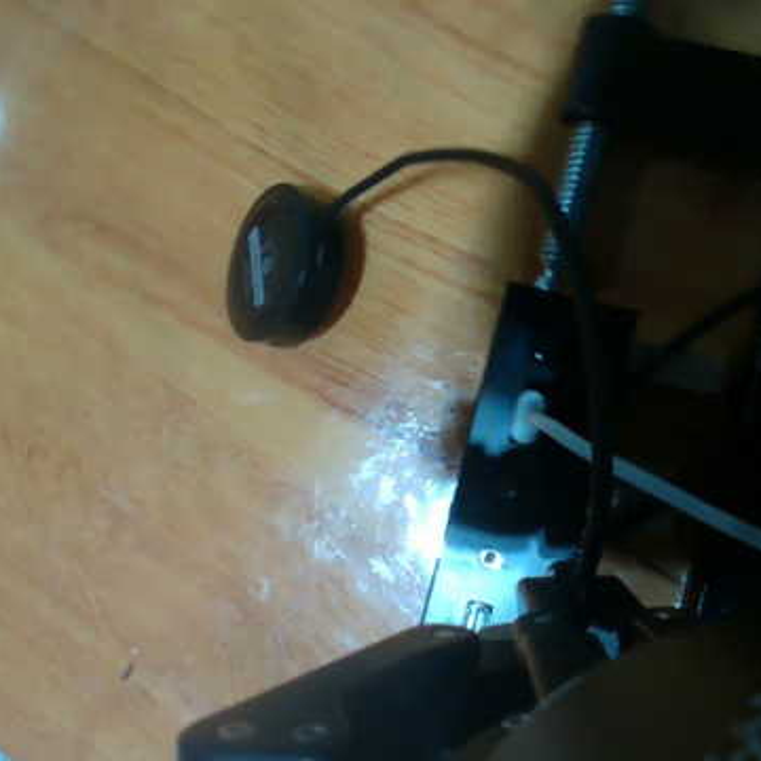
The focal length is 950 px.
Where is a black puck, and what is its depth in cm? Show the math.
Position in the image: (284, 277)
Endpoints: (271, 343), (301, 192)
Size in pixels = sqrt((301 - 271)^2 + (343 - 192)^2) = 154 px
True size ≈ 5.7 cm
Distance from the camera = focal length * true size / size in pixels = 950 * 5.7 / 154 = 35.2 cm
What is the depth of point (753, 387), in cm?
34.7
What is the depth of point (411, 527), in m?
0.38
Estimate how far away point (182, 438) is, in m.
0.39
